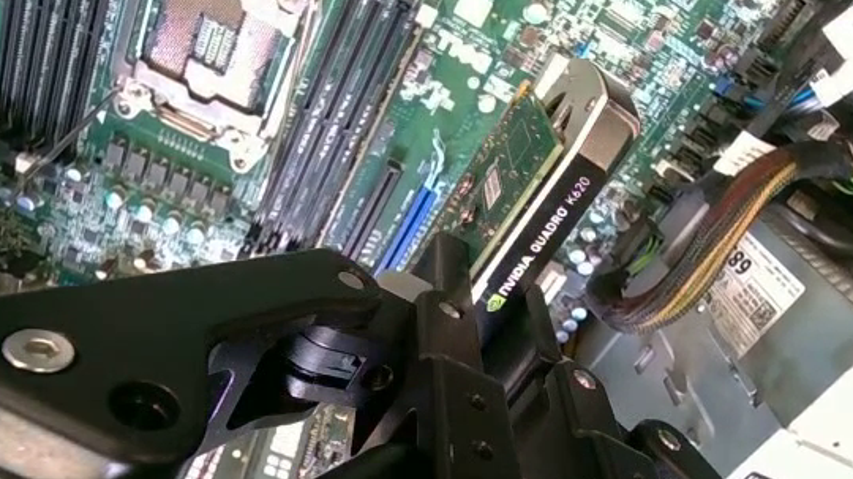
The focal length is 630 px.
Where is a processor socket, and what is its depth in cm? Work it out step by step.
Pixel: (223, 33)
Opposite edges: (130, 27), (299, 73)
Span in pixels = √((299 − 130)² + (73 − 27)²) = 175 px
True span ≈ 7.4 cm
Depth = focal length × true span ÷ span in pixels = 630 × 7.4 ÷ 175 = 26.6 cm
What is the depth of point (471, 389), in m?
0.094
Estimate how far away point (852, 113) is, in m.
0.294
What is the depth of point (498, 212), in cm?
14.0
